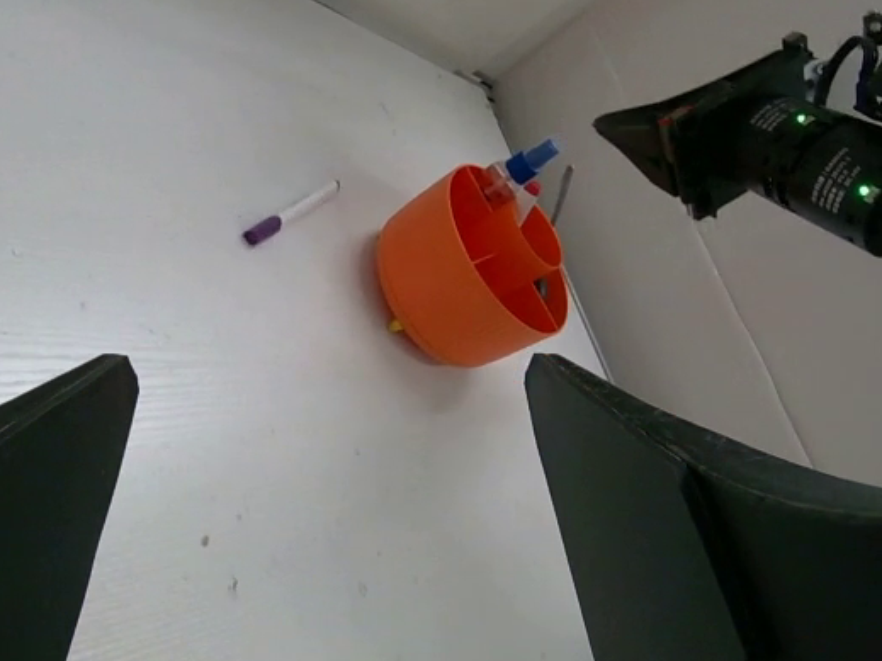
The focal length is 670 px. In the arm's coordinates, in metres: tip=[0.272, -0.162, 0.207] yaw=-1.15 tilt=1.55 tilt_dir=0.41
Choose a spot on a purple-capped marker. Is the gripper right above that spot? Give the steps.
Purple-capped marker: pixel (269, 226)
Going straight down, the gripper lands at: (8, 564)
Error right in the picture: about 0.099 m
Error up in the picture: about 0.243 m
Picture right, in the arm's axes = (cos(yaw), sin(yaw)) = (cos(-1.15), sin(-1.15)) = (0.408, -0.913)
Picture up, in the arm's axes = (-sin(yaw), cos(yaw)) = (0.913, 0.408)
Move = error right * picture right + error up * picture up = 0.099 * (0.408, -0.913) + 0.243 * (0.913, 0.408) = (0.262, 0.009) m
Target = tip + move = (0.272, -0.162) + (0.262, 0.009) = (0.534, -0.153) m
Distance to move = sqrt(0.262^2 + 0.009^2) = 0.262 m
Lined up (within 0.02 m)? 0.262 >= 0.02, so no
